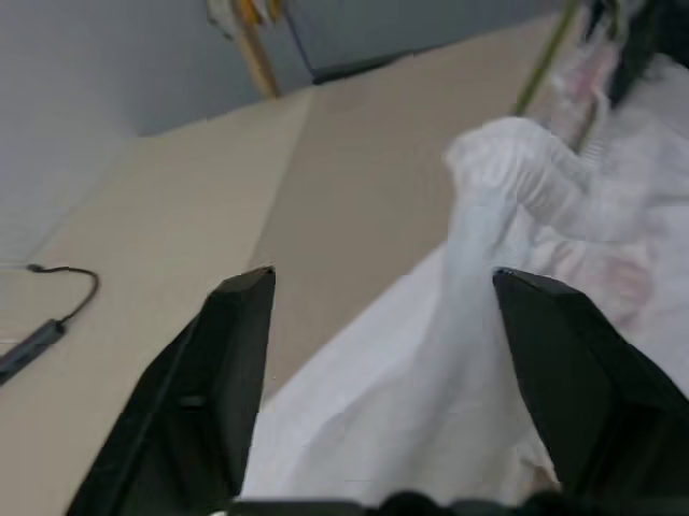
How far is it from the spot at pixel 616,463 over to the spot at pixel 186,342 in inches? -> From the spot at pixel 616,463 to the spot at pixel 186,342 it is 2.8 inches.
what is distance of the spot at pixel 137,398 to the camera
Measure in inches. -> The estimated depth of the spot at pixel 137,398 from the camera is 2.5 inches.
Which of the spot at pixel 616,463 and the spot at pixel 519,283 is at the greater distance from the camera? -> Looking at the spot at pixel 616,463 and the spot at pixel 519,283, the one further back is the spot at pixel 519,283.
